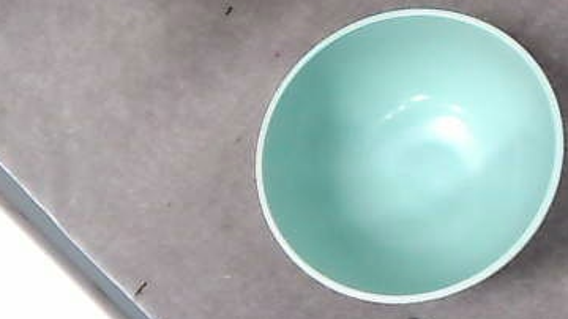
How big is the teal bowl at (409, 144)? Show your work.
Actual size ≈ 12.3 cm
Edge pixels: (257, 156), (562, 156)
Size in the image = 562 - 257 = 305 px
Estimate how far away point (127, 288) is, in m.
0.37
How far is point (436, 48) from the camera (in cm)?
30.7
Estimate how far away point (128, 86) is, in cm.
40.7
